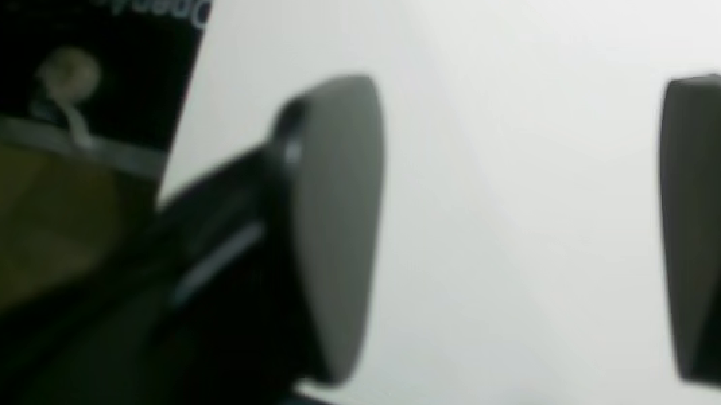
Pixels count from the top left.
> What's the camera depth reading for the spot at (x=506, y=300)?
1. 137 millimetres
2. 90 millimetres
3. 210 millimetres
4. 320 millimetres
3.
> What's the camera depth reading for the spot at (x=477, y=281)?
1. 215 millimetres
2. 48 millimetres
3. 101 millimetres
1.
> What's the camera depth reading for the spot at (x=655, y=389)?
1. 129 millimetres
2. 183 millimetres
2.
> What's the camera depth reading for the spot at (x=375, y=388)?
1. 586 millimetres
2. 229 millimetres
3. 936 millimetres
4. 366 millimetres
2.
